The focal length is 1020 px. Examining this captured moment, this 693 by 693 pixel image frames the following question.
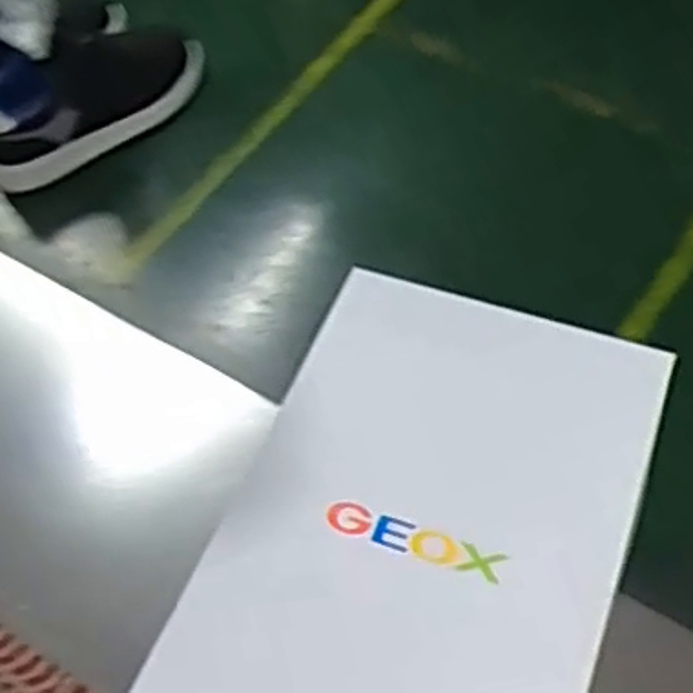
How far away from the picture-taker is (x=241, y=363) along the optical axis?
72.1cm

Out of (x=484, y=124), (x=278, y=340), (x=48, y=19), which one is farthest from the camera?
(x=484, y=124)

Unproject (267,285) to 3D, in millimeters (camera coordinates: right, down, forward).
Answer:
(-59, -46, 767)

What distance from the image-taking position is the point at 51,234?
845mm

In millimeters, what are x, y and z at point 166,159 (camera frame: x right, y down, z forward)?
(-150, -156, 863)

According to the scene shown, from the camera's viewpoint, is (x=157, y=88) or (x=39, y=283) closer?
(x=39, y=283)

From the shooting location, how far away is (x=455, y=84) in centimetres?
84.7

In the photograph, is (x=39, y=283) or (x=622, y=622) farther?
(x=39, y=283)

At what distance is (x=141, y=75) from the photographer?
0.858 m

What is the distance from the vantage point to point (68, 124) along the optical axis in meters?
0.819

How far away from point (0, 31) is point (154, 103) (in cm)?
13.9

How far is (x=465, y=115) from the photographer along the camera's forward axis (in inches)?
34.86

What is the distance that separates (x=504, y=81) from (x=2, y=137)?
40.8cm

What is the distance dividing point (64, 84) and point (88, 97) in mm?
22

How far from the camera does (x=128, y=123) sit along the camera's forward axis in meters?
0.836

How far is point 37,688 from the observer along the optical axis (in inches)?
22.85

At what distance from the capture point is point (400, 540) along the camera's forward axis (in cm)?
47.5

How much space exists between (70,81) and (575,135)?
444mm

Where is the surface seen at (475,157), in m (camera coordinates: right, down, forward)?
(0.118, -0.173, 0.947)

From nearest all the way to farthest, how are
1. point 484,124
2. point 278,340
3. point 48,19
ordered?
point 278,340 → point 48,19 → point 484,124

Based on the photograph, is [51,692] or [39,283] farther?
[39,283]

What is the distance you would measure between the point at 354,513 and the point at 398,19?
55.8 cm

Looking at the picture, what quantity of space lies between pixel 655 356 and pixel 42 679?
386mm
